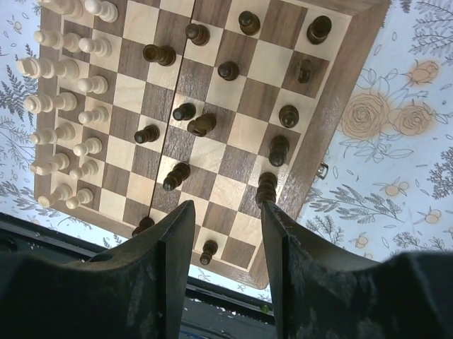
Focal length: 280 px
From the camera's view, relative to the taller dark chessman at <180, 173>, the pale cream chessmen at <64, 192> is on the left.
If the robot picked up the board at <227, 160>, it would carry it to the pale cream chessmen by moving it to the left in the frame.
